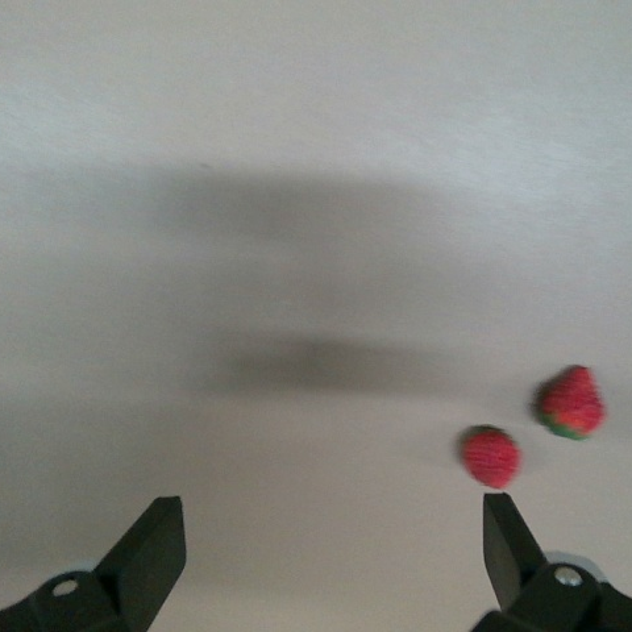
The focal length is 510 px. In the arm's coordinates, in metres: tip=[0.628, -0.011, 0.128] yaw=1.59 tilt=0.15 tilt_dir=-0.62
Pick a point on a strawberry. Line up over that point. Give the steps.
Strawberry: at (570, 407)
Spot straight below the gripper: (367, 368)
Error right in the image ≈ 0.108 m
Error up in the image ≈ -0.013 m
Image right, in the arm's axes = (cos(yaw), sin(yaw)) = (cos(1.59), sin(1.59)) = (-0.019, 1.000)
Image up, in the arm's axes = (-sin(yaw), cos(yaw)) = (-1.000, -0.019)
Move = error right * image right + error up * image up = 0.108 * (-0.019, 1.000) + (-0.013) * (-1.000, -0.019) = (0.011, 0.108) m
Target = tip + move = (0.628, -0.011) + (0.011, 0.108) = (0.639, 0.097) m
Distance to move = sqrt(0.011^2 + 0.108^2) = 0.109 m
Lined up before the move (within 0.02 m)? 0.109 >= 0.02, so no
